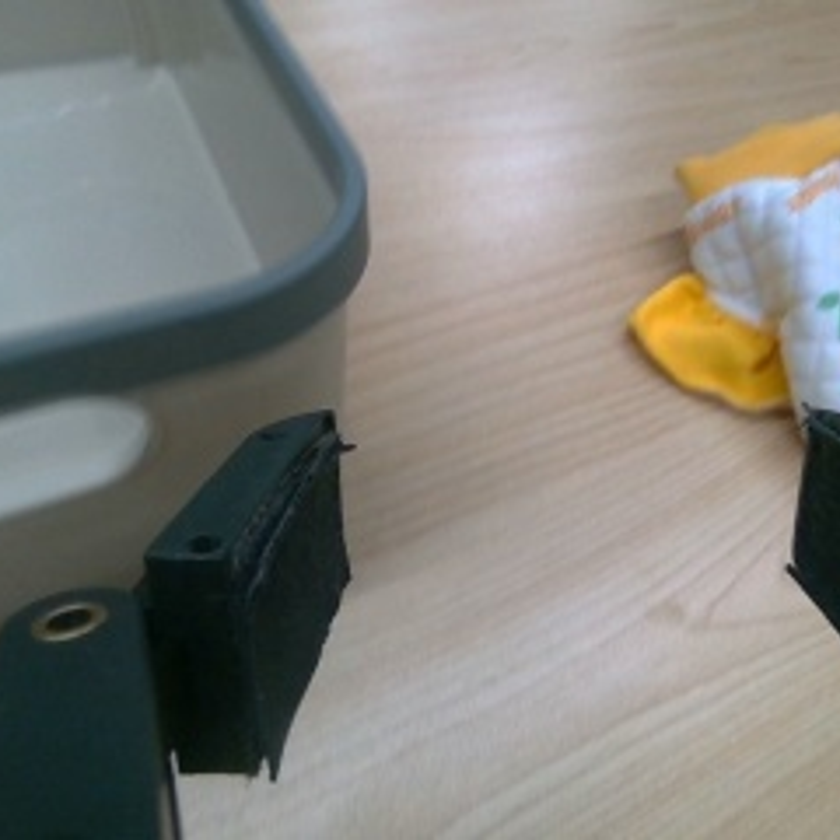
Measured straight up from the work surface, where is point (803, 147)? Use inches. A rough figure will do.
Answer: approx. 2 in
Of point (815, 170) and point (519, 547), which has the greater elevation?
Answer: point (815, 170)
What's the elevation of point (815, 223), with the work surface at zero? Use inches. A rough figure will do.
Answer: approx. 2 in
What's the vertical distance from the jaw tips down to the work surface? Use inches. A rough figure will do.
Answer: approx. 4 in
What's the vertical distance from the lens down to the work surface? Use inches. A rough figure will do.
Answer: approx. 7 in
